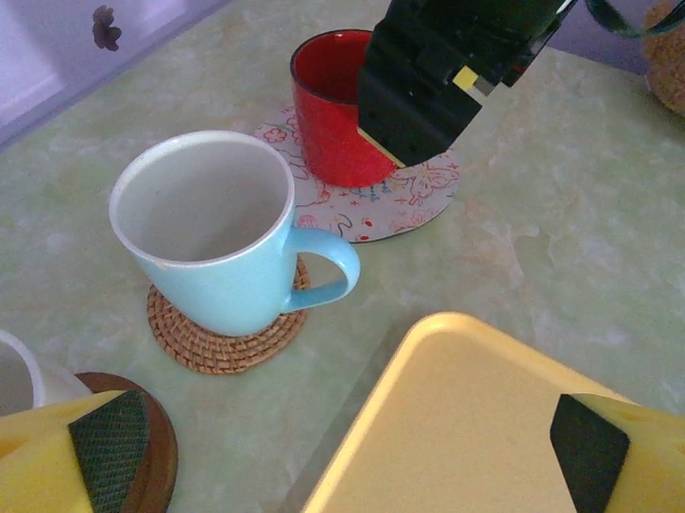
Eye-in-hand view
Who's closer to the camera, the yellow tray at column 482, row 426 or the round floral coaster at column 416, row 192?

yellow tray

Guess how far the light blue cup at column 219, row 239 is from the lens. I need it in cm. Leave out the unit.

25.2

Could you check which is nearer to the camera, the wicker coaster at column 230, row 342 or the brown wooden coaster at column 155, row 459?

brown wooden coaster

Report the depth value at the surface at column 212, row 207. I need it in cm. Leave out the unit.

24.0

